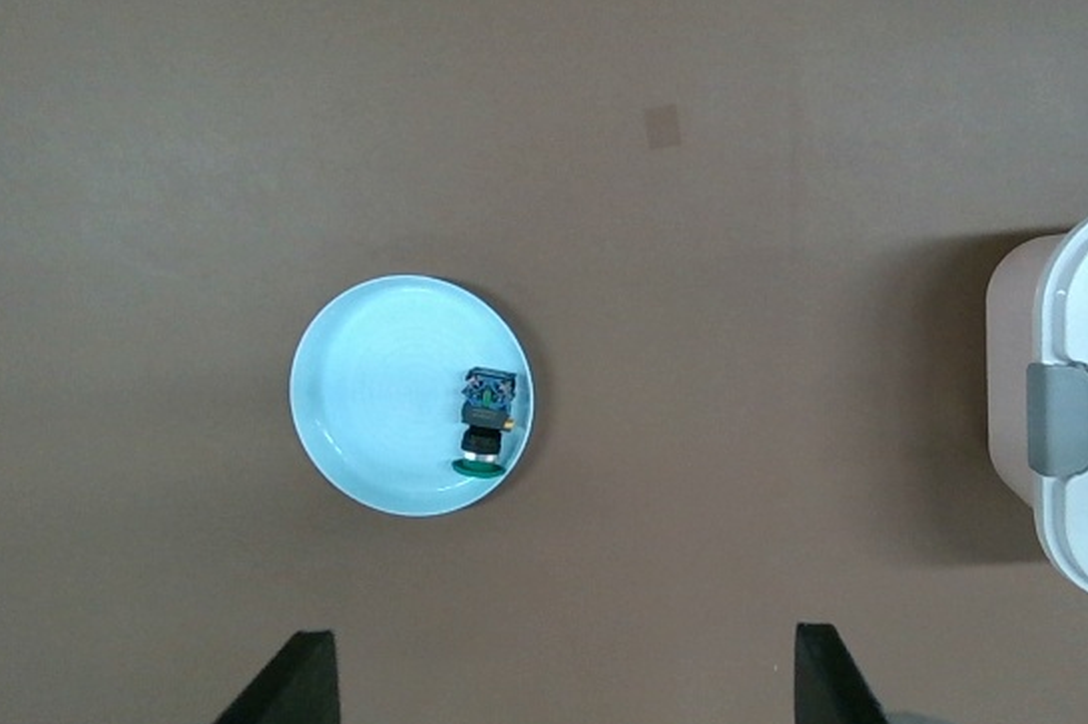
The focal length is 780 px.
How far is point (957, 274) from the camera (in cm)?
56.9
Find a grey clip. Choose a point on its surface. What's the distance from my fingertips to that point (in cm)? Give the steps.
Where the fingertips would meet: pixel (570, 640), depth ≈ 16.4 cm
Grey clip: pixel (1069, 415), depth ≈ 42.7 cm
Forward = object depth - fingertip depth = 42.7 - 16.4 = 26.3 cm
Right of the fingertips ≈ 26.1 cm
Down from the fingertips ≈ -2.4 cm
Distance = √(forward² + right² + down²) = √(26.3² + 26.1² + (-2.4)²) = 37.1 cm
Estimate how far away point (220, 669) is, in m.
0.633
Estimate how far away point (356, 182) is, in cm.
57.4
